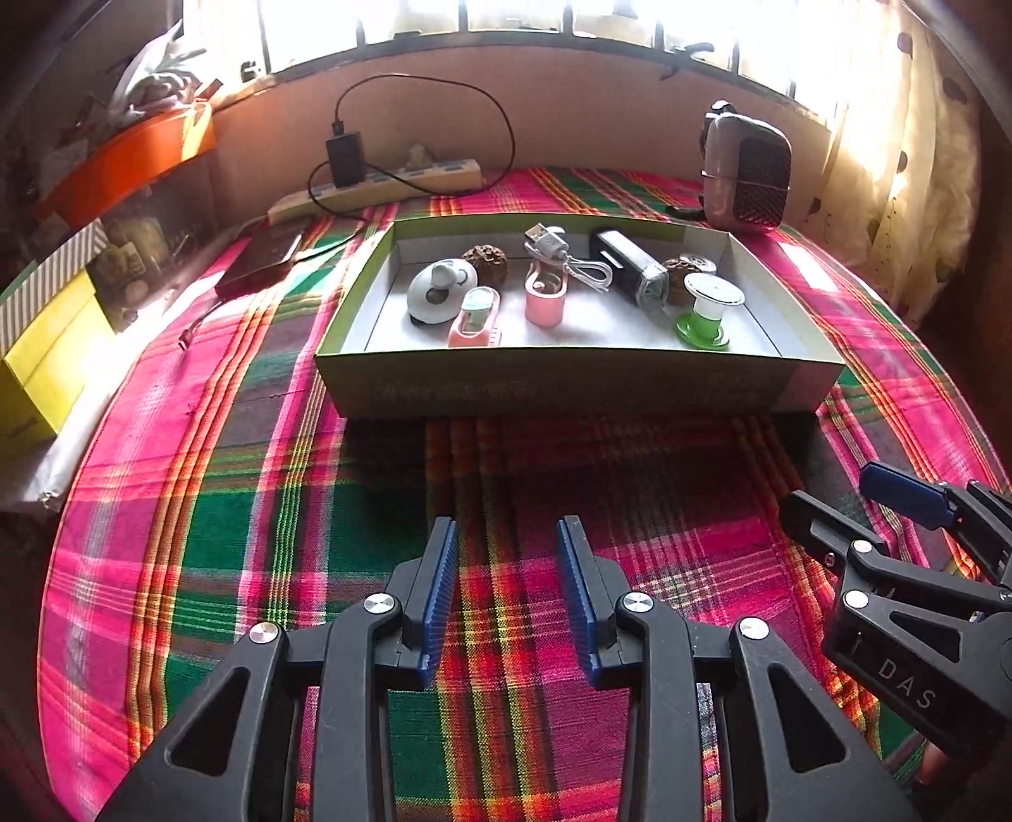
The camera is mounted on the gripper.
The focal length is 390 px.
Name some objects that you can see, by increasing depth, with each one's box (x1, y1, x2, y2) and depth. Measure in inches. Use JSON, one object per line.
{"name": "pink plastic container", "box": [448, 288, 500, 347], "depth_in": 6.3}
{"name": "white round plastic object", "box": [684, 273, 744, 321], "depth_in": 6.6}
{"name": "green and white spool", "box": [676, 273, 744, 350], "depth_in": 7.3}
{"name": "white round plastic object", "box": [407, 259, 478, 324], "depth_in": 7.5}
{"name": "pink plastic container", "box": [525, 266, 568, 328], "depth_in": 7.6}
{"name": "black rectangular device", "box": [590, 229, 669, 310], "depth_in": 7.7}
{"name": "white USB cable", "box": [525, 224, 613, 292], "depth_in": 7.9}
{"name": "brown pine cone", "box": [462, 245, 508, 289], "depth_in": 8.1}
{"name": "gray portable speaker", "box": [703, 102, 792, 231], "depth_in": 10.2}
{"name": "black power adapter", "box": [326, 124, 365, 188], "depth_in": 13.0}
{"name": "white power strip", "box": [268, 159, 483, 225], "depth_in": 14.3}

